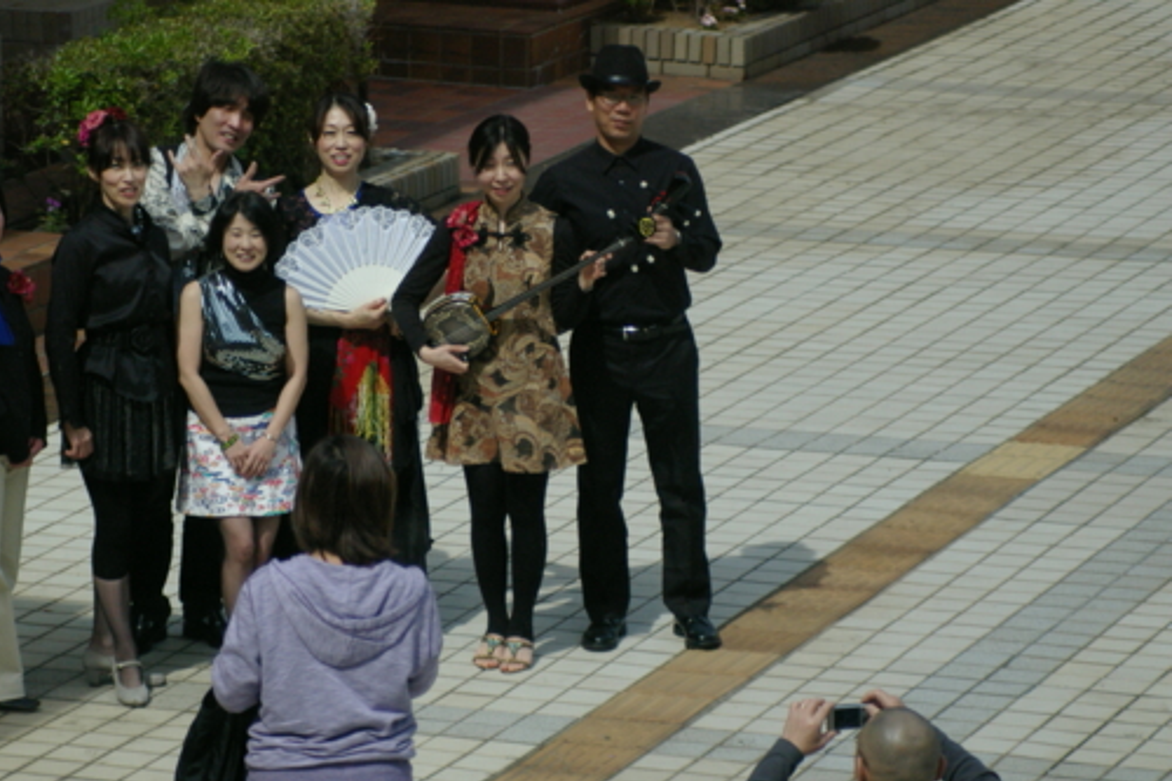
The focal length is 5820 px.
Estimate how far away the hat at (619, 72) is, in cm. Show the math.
Edge pixels: (580, 84), (660, 82)
Real size ≈ 23.8 cm
Size in pixels = √((660 - 580)² + (84 - 82)²) = 80 px
Distance = focal length · real size / size in pixels = 5820 · 23.8 / 80 = 1731.5 cm
